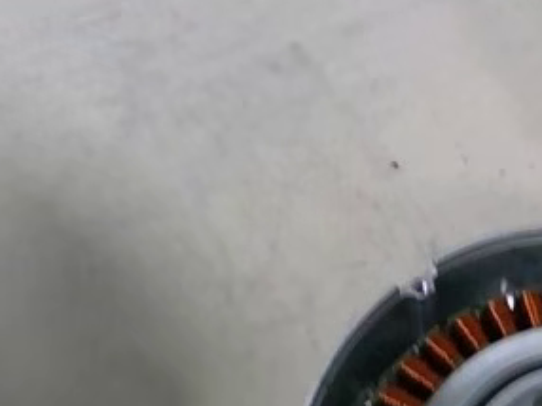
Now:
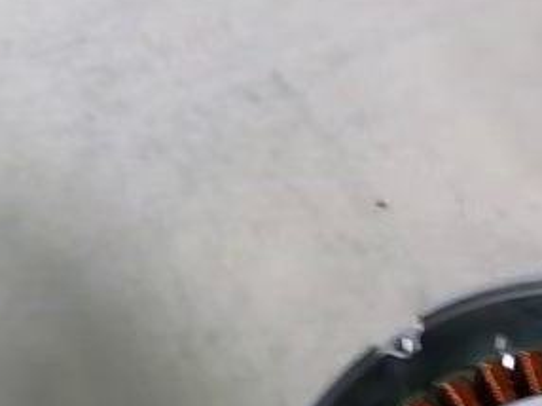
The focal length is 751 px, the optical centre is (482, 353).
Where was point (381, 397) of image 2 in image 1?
[402, 331]
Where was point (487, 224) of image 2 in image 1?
[490, 182]
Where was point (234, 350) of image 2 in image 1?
[270, 295]
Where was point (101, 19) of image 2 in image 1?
out of view
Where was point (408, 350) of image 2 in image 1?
[425, 291]
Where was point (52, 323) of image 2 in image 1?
[109, 274]
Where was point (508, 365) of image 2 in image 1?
[510, 303]
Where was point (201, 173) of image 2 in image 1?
[232, 139]
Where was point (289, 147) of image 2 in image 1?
[309, 113]
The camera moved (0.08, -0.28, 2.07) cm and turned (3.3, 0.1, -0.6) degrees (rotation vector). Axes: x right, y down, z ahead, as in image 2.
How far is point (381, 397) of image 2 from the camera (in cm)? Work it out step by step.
Same point in image 1: (402, 331)
Lens distortion: small
With the camera's turn undone = (402, 331) rotated by (-3.3, -0.1, 0.6) degrees = (401, 373)
Shift in y = 373 - 397 = -24 px
Pixels from centre = 373 - 353 = 20 px
Depth = (focal length · move down - pixels from centre · move ahead) / shift = (751 · (-0.28) - 20 · 2.07) / (-24) = (-210.28 - 41.4) / (-24) = -251.68 / (-24) = 10.5 cm
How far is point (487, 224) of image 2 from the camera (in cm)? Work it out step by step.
Same point in image 1: (490, 182)
Lens distortion: small
With the camera's turn undone = (490, 182) rotated by (-3.3, -0.1, 0.6) degrees = (490, 227)
Shift in x = 490 - 487 = 3 px, too small to triangulate
Depth ≈ 15.6 cm
